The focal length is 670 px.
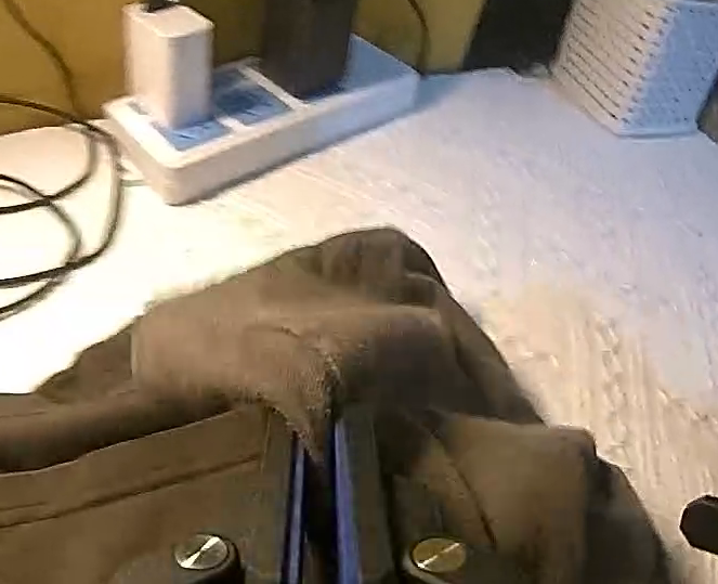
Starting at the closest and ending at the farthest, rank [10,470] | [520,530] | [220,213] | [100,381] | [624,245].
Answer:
[520,530]
[10,470]
[100,381]
[220,213]
[624,245]

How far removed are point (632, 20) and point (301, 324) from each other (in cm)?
38.0

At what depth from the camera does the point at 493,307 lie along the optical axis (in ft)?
1.044

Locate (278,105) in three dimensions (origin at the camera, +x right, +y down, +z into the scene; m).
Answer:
(-0.044, -0.104, 0.360)

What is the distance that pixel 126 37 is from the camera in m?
0.322

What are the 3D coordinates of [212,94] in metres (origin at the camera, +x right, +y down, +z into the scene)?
(-0.081, -0.110, 0.355)

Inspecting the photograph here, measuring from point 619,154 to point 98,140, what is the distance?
1.127 ft

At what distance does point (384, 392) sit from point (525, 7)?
1.337ft

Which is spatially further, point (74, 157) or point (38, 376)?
point (74, 157)

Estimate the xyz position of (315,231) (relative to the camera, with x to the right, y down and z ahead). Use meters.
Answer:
(-0.022, -0.031, 0.334)

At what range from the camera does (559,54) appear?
0.484m

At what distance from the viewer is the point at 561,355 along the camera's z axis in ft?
1.002

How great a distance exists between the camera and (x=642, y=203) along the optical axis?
40.1 centimetres

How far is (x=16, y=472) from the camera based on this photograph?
0.197 m

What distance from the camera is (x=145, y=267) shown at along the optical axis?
0.298 metres

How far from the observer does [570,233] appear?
0.367m

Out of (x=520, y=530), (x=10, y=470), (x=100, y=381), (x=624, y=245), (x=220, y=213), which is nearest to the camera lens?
(x=520, y=530)

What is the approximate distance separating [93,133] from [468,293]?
0.227 meters

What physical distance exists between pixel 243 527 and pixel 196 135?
27.8 cm

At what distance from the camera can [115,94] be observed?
352 mm

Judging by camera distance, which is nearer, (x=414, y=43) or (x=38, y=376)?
(x=38, y=376)

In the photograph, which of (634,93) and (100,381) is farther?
(634,93)

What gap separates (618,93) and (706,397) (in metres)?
0.232
